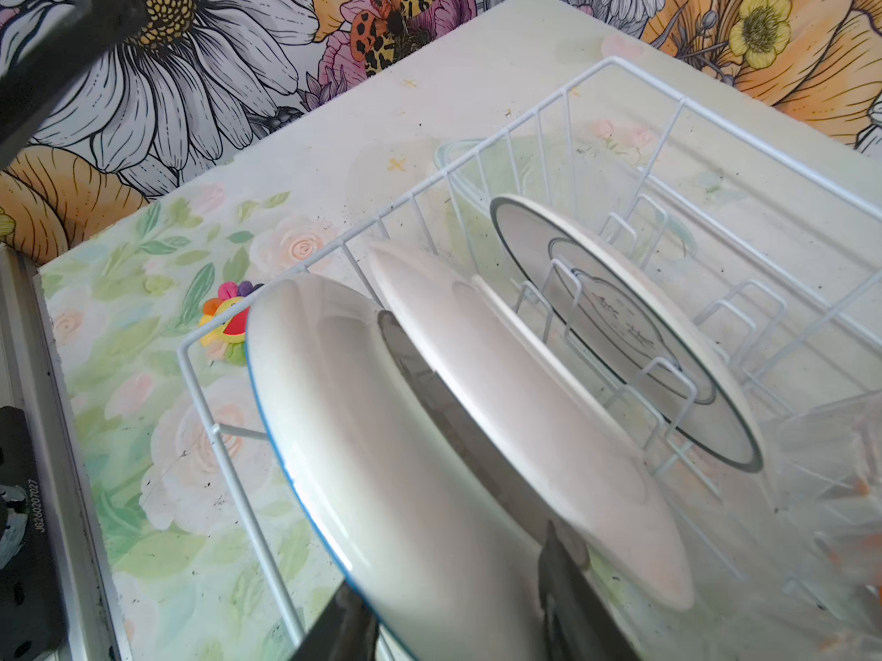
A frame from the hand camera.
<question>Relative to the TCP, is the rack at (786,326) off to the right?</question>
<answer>yes</answer>
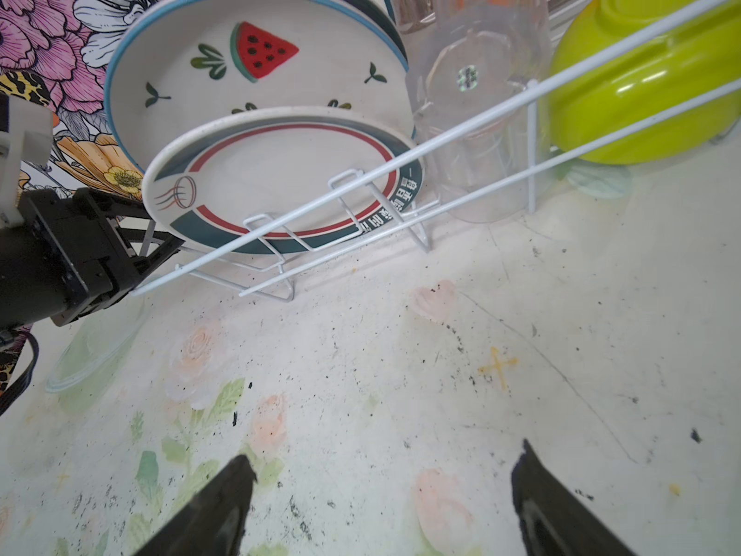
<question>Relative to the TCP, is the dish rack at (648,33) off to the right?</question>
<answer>yes</answer>
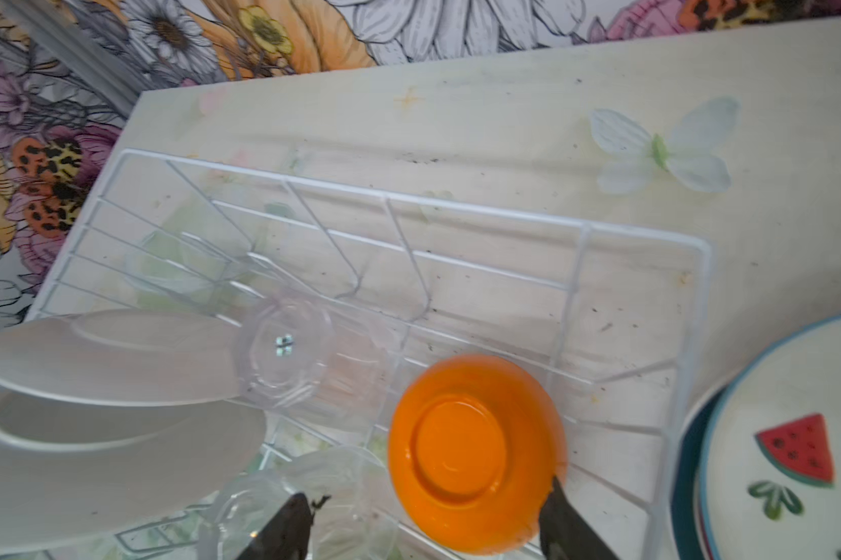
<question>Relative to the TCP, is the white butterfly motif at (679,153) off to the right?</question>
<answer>yes</answer>
